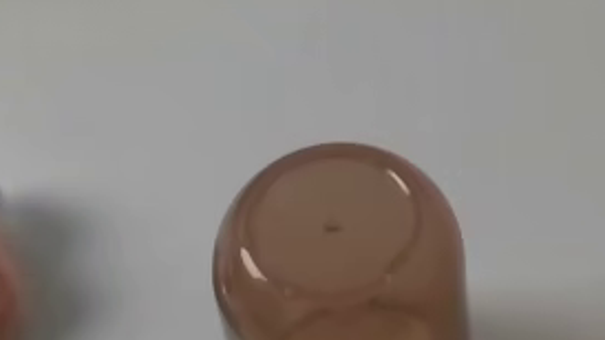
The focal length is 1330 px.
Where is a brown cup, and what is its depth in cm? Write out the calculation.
Position in the image: (345, 323)
Opposite edges: (226, 339), (466, 322)
Apparent size = √((466 − 226)² + (339 − 322)²) = 241 px
True size ≈ 6.0 cm
Depth = focal length × true size ÷ apparent size = 1330 × 6.0 ÷ 241 = 33.1 cm
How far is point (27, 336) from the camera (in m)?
0.409
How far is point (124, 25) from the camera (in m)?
0.497
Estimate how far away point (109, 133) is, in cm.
46.3
